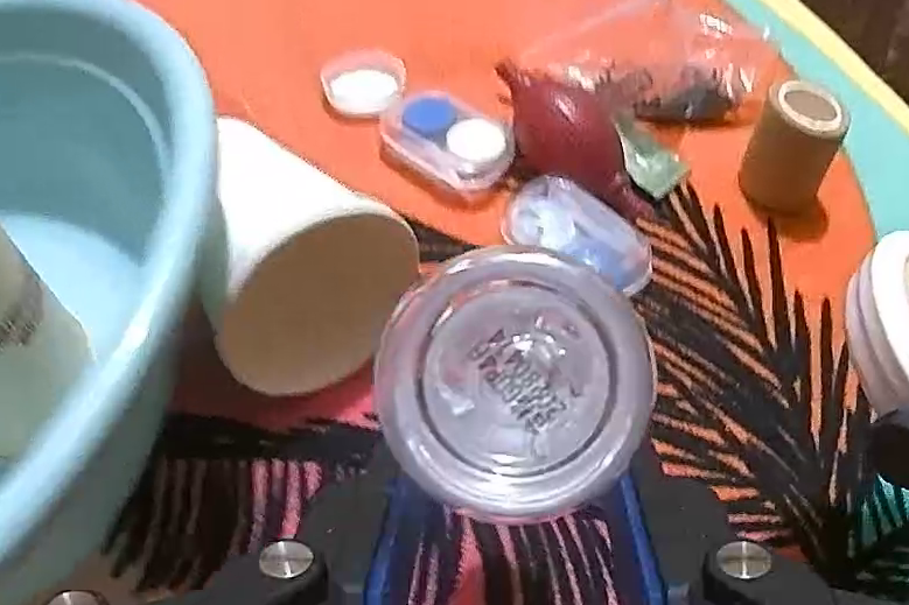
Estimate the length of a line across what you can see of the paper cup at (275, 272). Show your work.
Physical size ≈ 6.3 cm
Edges: (222, 360), (332, 179)
Size in the image = √((332 - 222)² + (360 - 179)²) = 212 px
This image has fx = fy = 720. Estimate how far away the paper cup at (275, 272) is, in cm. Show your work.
Distance = focal length × physical size / size in the image = 720 × 6.3 / 212 = 21.4 cm
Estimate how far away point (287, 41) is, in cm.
37.7
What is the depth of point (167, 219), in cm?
15.9
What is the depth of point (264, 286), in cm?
19.5
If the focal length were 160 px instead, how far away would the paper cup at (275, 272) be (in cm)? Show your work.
Distance = focal length × physical size / size in the image = 160 × 6.3 / 212 = 4.8 cm
